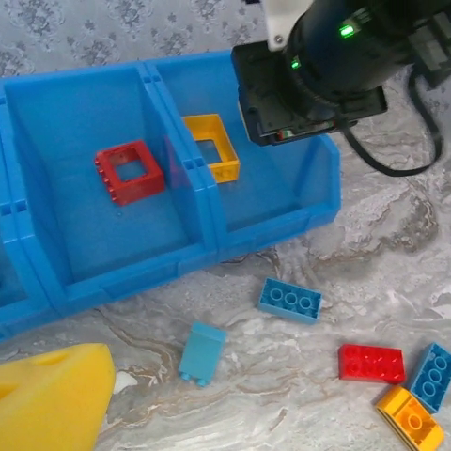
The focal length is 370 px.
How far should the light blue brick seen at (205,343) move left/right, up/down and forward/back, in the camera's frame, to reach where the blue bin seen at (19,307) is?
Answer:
Left 15.1cm / up 3.7cm / back 2.5cm.
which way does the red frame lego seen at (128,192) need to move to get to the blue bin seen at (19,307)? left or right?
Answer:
Left.
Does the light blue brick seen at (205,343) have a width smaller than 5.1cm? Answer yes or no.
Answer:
Yes.
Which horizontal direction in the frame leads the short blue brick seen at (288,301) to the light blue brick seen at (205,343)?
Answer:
Left.
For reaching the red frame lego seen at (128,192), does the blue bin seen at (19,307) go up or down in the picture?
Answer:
Up.
